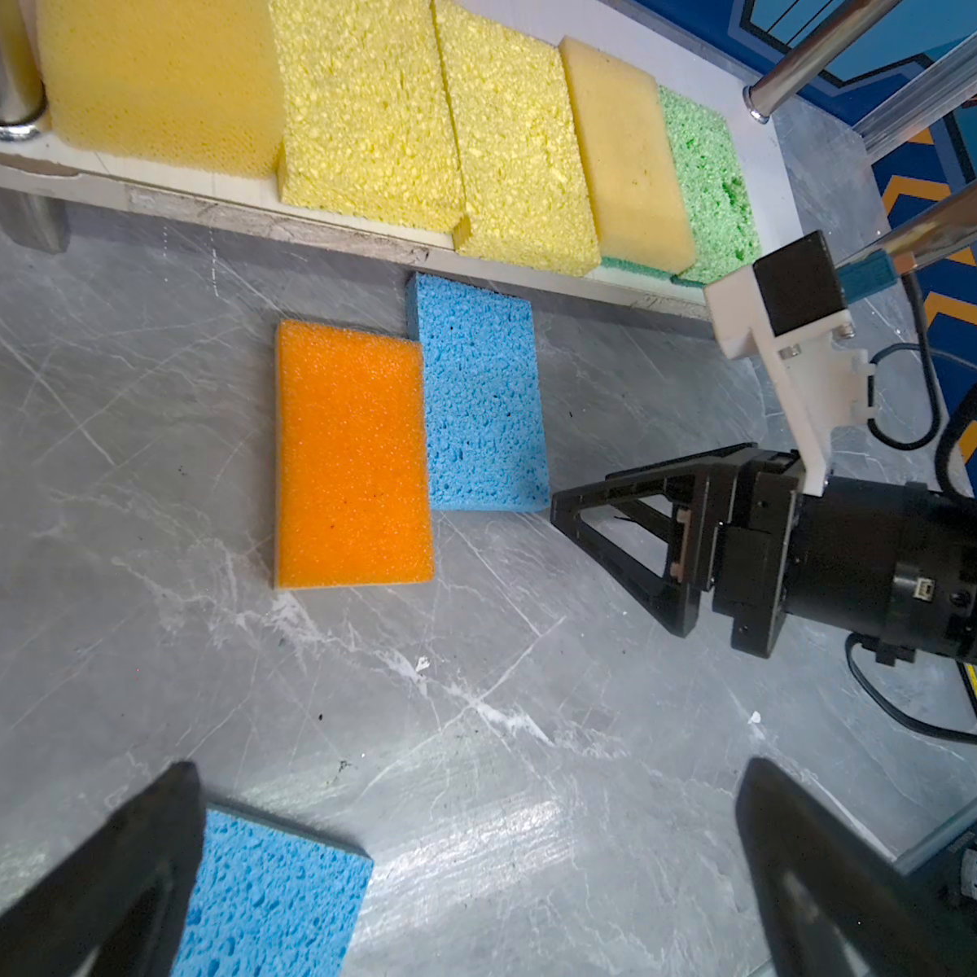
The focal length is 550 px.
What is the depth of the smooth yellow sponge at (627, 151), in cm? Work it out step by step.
Actual size ≈ 11.8 cm
Endpoints: (607, 54), (652, 267)
Apparent size = √((652 - 607)² + (267 - 54)²) = 218 px
Distance = focal length × actual size / apparent size = 550 × 11.8 / 218 = 29.8 cm
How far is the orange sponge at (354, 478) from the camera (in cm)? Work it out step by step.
Actual size ≈ 11.3 cm
Endpoints: (354, 330), (354, 584)
Apparent size = 584 - 330 = 254 px
Distance = focal length × actual size / apparent size = 550 × 11.3 / 254 = 24.5 cm
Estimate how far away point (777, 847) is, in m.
0.084
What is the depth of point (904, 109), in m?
0.708
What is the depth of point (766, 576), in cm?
20.1
